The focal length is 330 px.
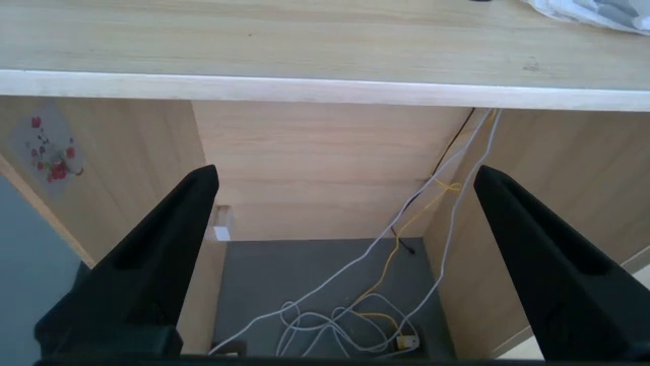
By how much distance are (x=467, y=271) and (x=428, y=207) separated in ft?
0.795

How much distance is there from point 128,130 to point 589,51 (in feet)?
1.809

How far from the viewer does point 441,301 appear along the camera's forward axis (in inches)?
43.54

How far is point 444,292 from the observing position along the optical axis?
3.570 feet

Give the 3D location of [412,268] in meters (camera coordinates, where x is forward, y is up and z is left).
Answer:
(1.170, -0.260, -0.322)

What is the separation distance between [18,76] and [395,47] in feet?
0.852

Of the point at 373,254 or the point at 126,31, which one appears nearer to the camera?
the point at 126,31

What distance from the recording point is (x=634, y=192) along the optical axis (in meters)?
0.498

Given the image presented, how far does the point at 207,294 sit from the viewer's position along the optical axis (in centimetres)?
95.4

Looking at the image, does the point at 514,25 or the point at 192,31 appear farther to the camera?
the point at 514,25

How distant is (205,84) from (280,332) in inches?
36.94

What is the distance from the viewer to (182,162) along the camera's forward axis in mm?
703

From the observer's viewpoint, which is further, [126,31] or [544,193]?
[544,193]

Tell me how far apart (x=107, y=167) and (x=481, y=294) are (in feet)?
2.910

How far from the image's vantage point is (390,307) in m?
1.086

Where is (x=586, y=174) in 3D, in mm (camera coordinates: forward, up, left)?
(572, 36, -461)

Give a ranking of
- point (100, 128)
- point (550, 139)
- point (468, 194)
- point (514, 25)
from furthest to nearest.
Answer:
point (468, 194) > point (550, 139) > point (100, 128) > point (514, 25)

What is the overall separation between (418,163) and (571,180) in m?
0.395

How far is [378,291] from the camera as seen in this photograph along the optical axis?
111.6 cm

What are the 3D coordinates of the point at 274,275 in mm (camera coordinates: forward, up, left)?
(1132, -272, 154)

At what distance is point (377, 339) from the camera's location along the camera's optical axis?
1029 mm

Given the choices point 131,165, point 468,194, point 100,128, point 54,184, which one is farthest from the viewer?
point 468,194

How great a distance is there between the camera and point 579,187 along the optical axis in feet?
1.924
